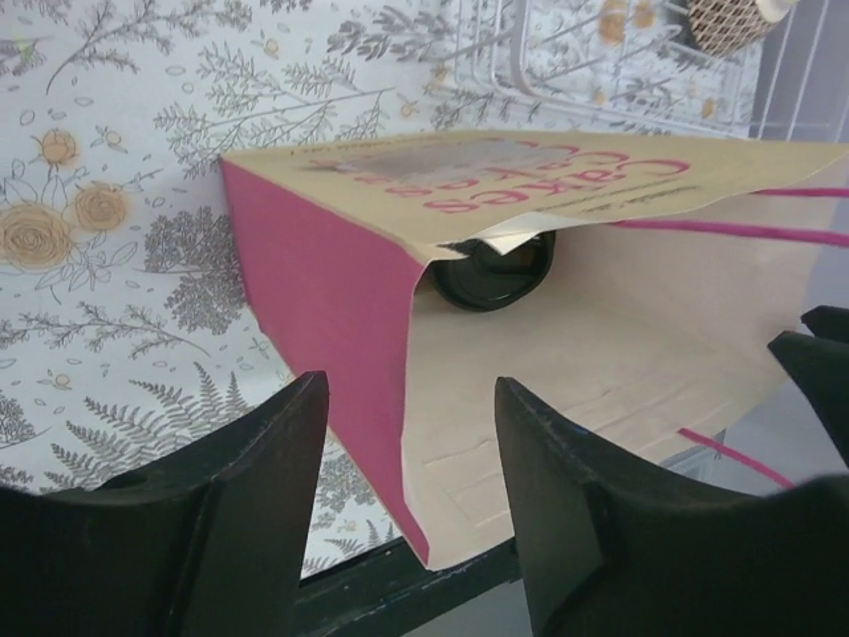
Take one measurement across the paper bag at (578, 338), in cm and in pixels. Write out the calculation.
Real size ≈ 24.0 cm
Opposite edges: (289, 364), (797, 320)
Apparent size = √((797 - 289)² + (364 - 320)²) = 510 px
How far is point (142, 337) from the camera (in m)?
0.354
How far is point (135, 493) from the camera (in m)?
0.065
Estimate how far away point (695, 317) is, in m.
0.279
